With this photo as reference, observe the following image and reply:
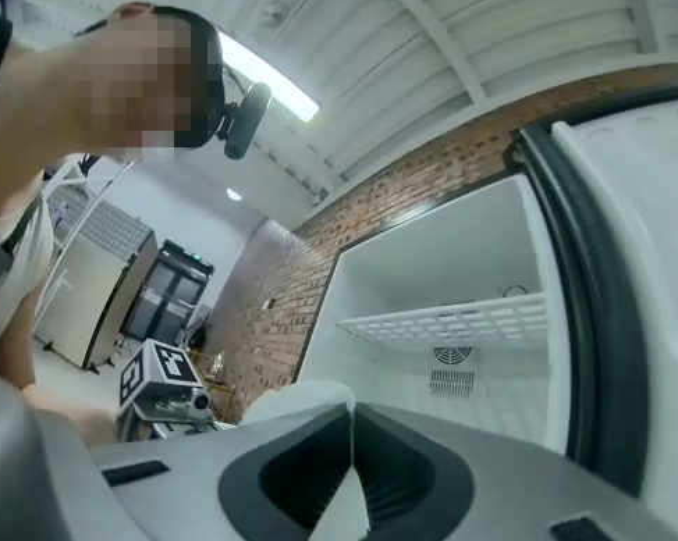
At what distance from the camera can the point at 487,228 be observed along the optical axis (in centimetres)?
27.4

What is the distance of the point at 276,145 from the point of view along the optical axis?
1.934 metres

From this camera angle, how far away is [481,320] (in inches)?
9.38

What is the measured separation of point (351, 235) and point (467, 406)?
3.798 feet

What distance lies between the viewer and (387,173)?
145.5 centimetres

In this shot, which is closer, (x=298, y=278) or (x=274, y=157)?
(x=298, y=278)

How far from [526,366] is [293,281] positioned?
1.607 meters

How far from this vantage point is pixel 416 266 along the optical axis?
15.67 inches

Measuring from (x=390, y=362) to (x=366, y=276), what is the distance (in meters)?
0.212

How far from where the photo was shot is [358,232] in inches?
50.38

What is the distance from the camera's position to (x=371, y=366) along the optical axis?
1.432ft

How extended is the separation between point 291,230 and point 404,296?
7.809ft

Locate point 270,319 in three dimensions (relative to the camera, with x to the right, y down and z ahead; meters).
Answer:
(-0.559, 0.389, 1.648)

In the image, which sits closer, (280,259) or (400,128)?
(400,128)

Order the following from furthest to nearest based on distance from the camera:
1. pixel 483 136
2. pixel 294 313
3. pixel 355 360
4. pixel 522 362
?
1. pixel 294 313
2. pixel 483 136
3. pixel 355 360
4. pixel 522 362

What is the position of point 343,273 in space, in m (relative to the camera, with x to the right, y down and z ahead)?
(0.009, 0.006, 0.464)

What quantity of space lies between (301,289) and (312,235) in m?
0.659

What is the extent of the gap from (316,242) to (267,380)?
111.0 centimetres

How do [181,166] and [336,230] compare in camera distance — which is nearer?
[336,230]

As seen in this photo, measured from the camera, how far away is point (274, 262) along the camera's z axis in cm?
248.2

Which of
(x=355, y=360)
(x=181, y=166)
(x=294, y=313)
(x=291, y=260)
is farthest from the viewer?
(x=181, y=166)

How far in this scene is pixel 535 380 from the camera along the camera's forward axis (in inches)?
8.35

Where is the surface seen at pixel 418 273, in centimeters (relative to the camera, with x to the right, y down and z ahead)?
(16.2, 0.4, 41.0)
